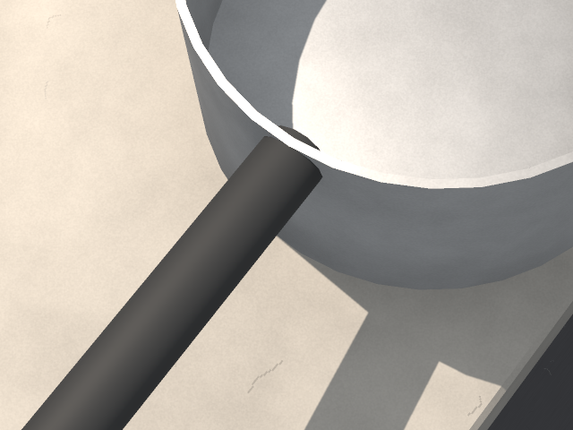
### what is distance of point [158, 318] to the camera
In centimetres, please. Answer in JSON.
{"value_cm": 51.7}

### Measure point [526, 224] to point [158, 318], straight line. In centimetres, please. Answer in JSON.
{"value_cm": 13.3}

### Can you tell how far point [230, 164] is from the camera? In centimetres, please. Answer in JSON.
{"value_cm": 62.3}

